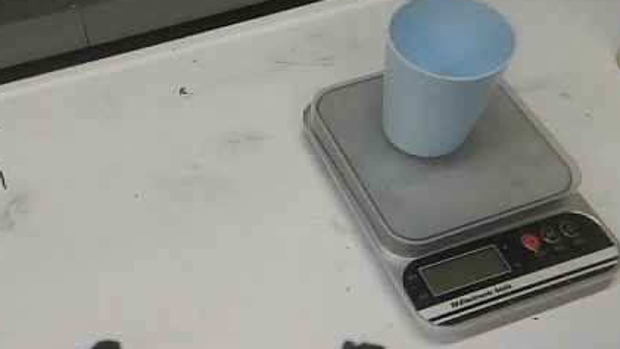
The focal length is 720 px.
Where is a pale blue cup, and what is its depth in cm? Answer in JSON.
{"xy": [451, 43], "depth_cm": 46.7}
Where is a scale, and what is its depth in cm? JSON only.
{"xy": [483, 234], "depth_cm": 46.4}
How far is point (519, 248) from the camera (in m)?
0.458
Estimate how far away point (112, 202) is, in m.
0.509
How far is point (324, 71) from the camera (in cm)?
58.7
